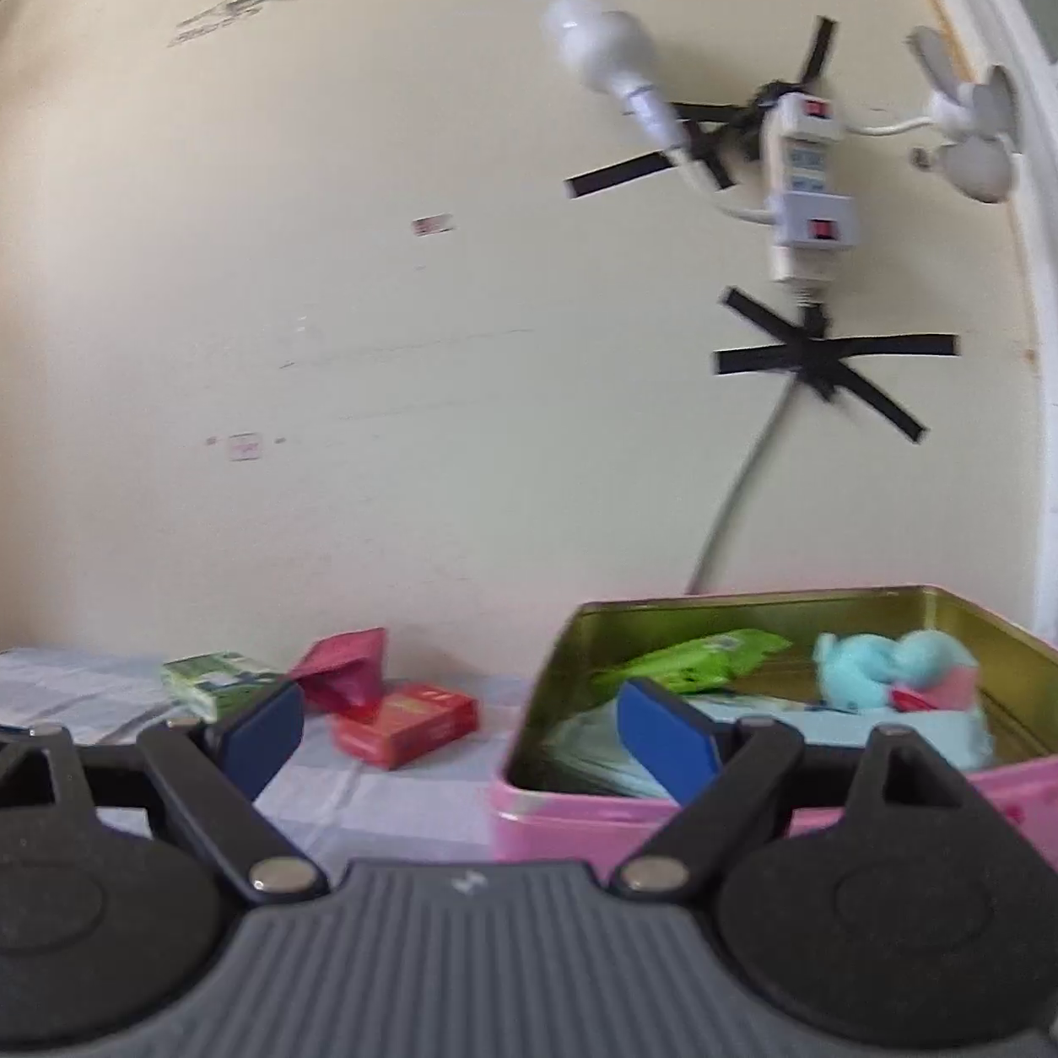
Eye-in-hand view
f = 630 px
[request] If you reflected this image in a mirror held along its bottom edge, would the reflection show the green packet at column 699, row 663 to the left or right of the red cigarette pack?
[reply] right
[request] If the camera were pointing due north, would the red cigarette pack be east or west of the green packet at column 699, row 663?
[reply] west
